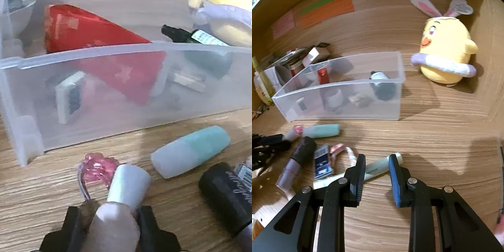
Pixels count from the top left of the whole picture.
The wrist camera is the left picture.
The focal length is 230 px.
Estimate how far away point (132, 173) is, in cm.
13.3
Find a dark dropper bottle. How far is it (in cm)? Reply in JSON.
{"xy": [193, 35], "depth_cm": 22.2}
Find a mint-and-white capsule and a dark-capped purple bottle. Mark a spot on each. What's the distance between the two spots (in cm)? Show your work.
Mint-and-white capsule: pixel (189, 151), depth ~ 15.5 cm
Dark-capped purple bottle: pixel (242, 213), depth ~ 11.1 cm
Gap across the image ~ 4.0 cm
Depth gap = 15.5 - 11.1 = 4.4 cm
Distance = sqrt(gap across the image**2 + depth gap**2) = sqrt(4.0**2 + 4.4**2) = 5.9 cm
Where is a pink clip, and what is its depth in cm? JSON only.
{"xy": [98, 169], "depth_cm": 15.1}
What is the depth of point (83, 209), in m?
0.136
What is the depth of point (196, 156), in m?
0.155
